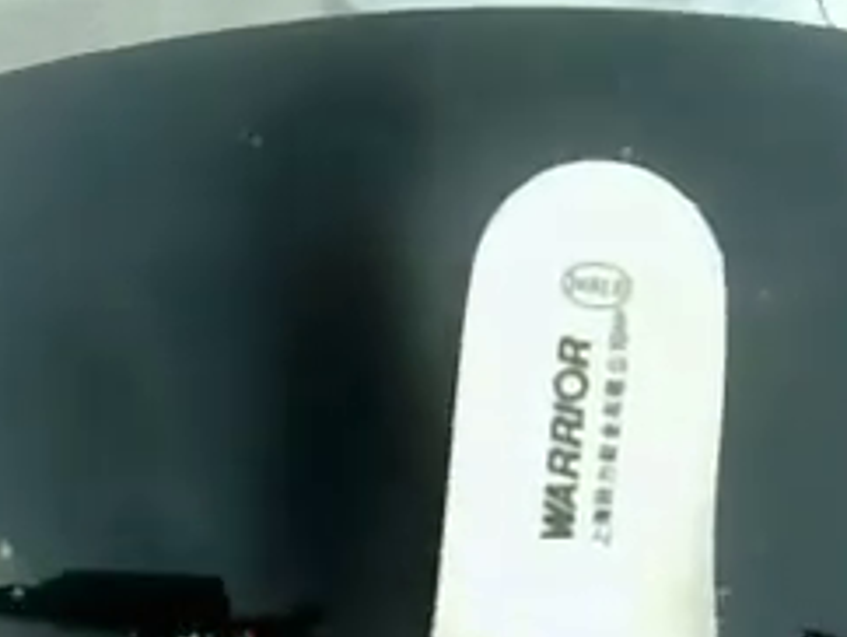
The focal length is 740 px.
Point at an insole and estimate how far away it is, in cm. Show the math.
Pixel: (589, 477)
Edge pixels: (439, 567), (715, 567)
Size in pixels = 715 - 439 = 276 px
Actual size ~ 7.1 cm
Distance = focal length * actual size / size in pixels = 740 * 7.1 / 276 = 19.0 cm
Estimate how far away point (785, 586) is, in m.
0.360
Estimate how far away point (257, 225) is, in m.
0.342
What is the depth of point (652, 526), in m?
0.183
